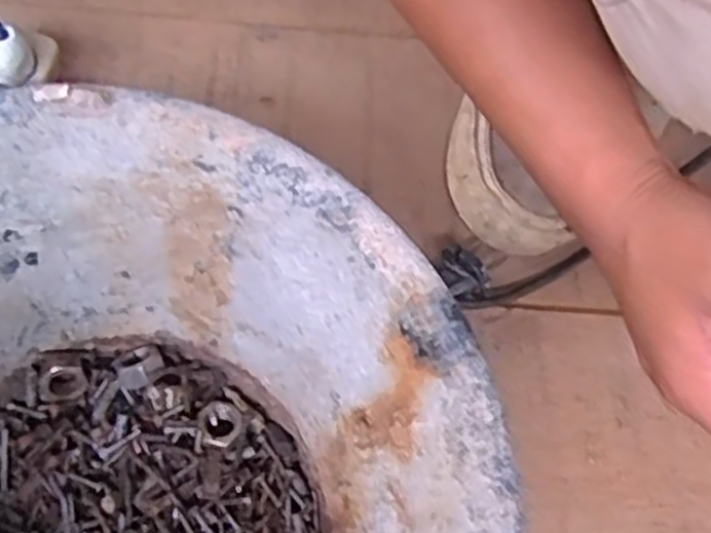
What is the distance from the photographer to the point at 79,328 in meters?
0.39

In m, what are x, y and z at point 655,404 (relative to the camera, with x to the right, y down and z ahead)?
(0.166, 0.076, 0.468)

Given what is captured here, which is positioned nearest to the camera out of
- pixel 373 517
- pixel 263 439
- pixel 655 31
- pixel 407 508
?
pixel 655 31

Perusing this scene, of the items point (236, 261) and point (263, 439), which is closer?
point (236, 261)

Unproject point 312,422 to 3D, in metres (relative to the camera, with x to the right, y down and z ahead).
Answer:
(-0.021, 0.071, 0.365)

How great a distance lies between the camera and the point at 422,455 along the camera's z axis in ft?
0.85

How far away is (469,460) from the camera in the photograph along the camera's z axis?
23.1cm

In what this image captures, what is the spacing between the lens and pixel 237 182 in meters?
0.28

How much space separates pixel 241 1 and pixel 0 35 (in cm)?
18.2

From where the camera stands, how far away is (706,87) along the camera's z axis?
21.7 centimetres

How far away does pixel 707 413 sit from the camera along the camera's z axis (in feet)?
1.03

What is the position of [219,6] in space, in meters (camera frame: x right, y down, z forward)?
(-0.096, -0.185, 0.535)

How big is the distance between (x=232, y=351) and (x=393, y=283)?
6.36 inches

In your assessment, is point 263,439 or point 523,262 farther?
point 523,262

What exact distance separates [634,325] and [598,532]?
0.551 ft

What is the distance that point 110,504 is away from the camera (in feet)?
1.22

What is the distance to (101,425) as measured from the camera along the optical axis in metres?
0.39

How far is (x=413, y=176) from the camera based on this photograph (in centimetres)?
51.1

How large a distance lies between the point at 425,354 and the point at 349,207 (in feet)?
0.17

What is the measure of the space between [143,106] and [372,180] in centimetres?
25.4

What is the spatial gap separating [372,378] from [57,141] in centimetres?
14.5

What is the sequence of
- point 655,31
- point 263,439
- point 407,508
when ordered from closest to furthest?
point 655,31 → point 407,508 → point 263,439
